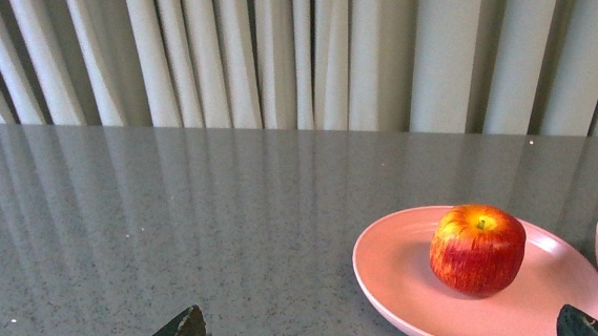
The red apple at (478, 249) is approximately 6.6 centimeters in width.
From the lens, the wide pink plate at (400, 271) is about 36.4 centimeters away.
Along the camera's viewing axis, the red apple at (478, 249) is 30.0 centimeters out.
